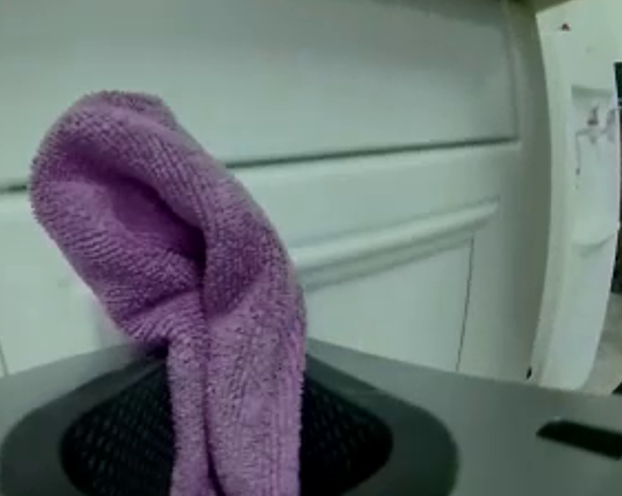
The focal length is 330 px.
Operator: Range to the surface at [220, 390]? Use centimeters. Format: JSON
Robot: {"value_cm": 8.1}
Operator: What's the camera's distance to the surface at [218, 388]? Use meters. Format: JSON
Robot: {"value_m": 0.081}
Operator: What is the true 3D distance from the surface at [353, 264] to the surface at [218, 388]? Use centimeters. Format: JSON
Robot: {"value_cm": 9.6}
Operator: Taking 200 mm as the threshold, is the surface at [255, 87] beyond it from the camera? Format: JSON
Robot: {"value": false}
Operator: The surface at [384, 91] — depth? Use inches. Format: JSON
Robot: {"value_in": 5.9}
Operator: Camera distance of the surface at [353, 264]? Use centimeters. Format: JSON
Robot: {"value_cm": 16.3}
